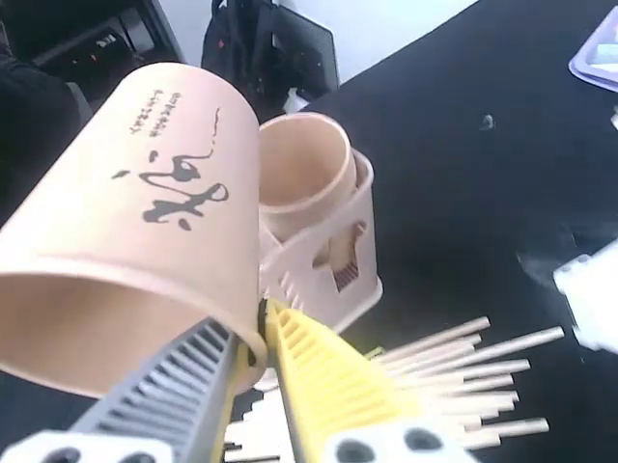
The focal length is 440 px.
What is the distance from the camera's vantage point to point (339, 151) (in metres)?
0.288

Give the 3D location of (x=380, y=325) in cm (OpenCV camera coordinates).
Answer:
(7.4, 8.9, 39.0)

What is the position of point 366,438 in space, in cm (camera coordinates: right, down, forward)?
(1.2, 3.6, 7.4)

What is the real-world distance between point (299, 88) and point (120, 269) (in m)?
1.444

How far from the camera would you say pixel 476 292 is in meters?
0.388

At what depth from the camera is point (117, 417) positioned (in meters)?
0.080

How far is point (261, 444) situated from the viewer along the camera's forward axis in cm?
35.4

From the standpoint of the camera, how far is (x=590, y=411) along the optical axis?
315mm

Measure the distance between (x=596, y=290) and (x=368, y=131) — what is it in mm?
293

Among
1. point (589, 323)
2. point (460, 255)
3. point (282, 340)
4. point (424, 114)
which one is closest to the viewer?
point (282, 340)

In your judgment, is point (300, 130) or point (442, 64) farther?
point (442, 64)

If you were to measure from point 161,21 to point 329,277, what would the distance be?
1.683 m

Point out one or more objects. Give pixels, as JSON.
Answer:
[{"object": "tan paper cup", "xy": [146, 232]}]

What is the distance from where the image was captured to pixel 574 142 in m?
0.456

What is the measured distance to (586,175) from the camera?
16.94 inches

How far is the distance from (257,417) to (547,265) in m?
0.282

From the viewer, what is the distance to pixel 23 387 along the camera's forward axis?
17.78 inches

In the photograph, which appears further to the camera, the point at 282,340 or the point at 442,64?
the point at 442,64
